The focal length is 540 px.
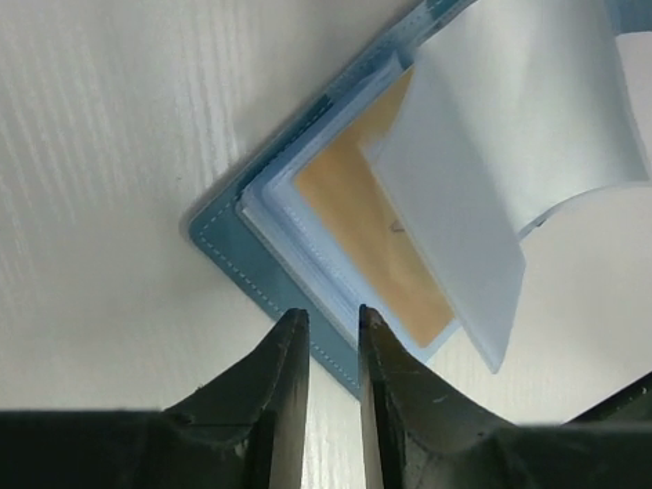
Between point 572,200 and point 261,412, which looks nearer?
point 261,412

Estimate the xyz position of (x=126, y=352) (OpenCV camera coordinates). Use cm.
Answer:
(-5.8, 3.1, 15.6)

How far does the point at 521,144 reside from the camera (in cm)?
19.4

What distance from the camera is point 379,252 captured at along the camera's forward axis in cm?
17.7

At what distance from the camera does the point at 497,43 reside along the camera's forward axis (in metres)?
0.17

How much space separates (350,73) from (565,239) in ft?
0.45

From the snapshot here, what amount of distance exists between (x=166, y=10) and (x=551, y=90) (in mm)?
129

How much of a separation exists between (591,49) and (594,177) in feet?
0.16

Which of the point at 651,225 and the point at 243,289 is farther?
the point at 651,225

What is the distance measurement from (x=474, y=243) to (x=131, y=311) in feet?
0.34

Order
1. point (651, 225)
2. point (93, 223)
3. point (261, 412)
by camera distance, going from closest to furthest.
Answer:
point (261, 412) → point (93, 223) → point (651, 225)

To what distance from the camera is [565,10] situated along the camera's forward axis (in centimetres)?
17.4

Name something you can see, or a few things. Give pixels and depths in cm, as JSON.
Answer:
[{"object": "tan card", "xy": [357, 216], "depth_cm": 16.9}, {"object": "pale sleeve", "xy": [515, 127], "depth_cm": 19.0}, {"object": "card holder", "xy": [242, 242], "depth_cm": 15.8}]

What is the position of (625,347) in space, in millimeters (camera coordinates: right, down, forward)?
(169, 58, 301)

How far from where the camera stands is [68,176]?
5.31 inches

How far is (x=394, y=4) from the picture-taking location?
0.17 meters

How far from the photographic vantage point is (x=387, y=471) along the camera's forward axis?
2.51 inches

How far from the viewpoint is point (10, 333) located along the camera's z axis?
138mm
